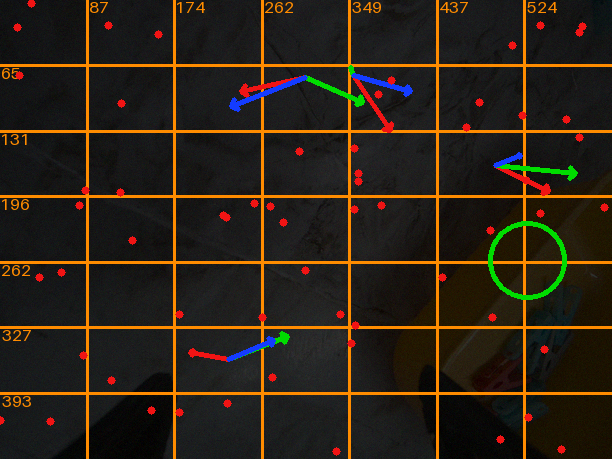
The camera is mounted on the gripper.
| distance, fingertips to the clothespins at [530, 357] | 27 centimetres |
